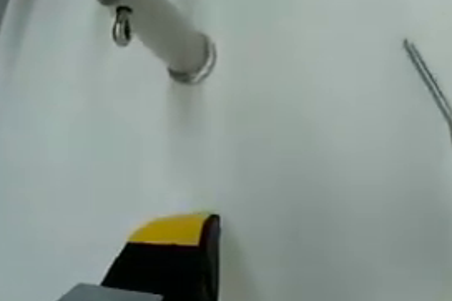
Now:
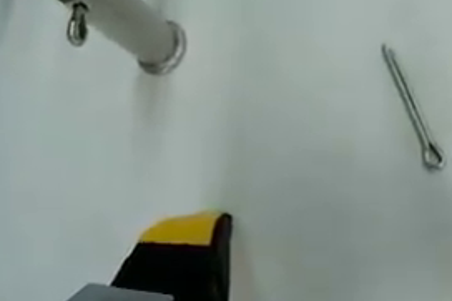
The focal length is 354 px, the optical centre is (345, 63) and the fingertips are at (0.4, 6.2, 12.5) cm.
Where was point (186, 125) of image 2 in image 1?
[221, 130]
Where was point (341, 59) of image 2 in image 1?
[366, 55]
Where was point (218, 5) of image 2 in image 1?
[244, 17]
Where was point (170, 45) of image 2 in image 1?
[201, 55]
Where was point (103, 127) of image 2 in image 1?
[135, 138]
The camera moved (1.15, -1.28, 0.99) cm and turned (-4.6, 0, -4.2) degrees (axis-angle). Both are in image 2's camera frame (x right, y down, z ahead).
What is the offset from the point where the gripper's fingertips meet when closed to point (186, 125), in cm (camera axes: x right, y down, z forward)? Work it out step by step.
In image 1: (221, 130)
Lens distortion: too large to triangulate
Depth ≈ 13.4 cm
Right of the camera ≈ -6.5 cm
Down from the camera ≈ 2.6 cm
From the fingertips = (right, down, depth) − fingertips = (-6.5, 2.6, 13.4) − (0.4, 6.2, 12.5) = (-6.9, -3.6, 0.9) cm
Between the fingers? no
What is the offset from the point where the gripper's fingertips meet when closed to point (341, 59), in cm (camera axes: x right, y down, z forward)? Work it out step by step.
In image 1: (366, 55)
Lens distortion: small
With the camera's turn undone = (366, 55) rotated by (4.6, 0, 4.2) degrees = (368, 28)
Parallax in y = 28 − 59 = -31 px
Pixels from centre = 28 − 63 = -35 px
Depth = (focal length × move down − pixels from centre × move ahead) / parallax = (354 × (-1.28) − (-35) × 0.99) / (-31) = (-453.12 − (-34.65)) / (-31) = -418.47 / (-31) = 13.5 cm
Right of the camera = (x − centre x) × depth / focal length = (341 − 345) × 13.5 / 354 = -0.2 cm
Down from the camera = (y − centre y) × depth / focal length = (59 − 63) × 13.5 / 354 = -0.2 cm
From the fingertips = (right, down, depth) − fingertips = (-0.2, -0.2, 13.5) − (0.4, 6.2, 12.5) = (-0.6, -6.4, 1.0) cm
Between the fingers? no
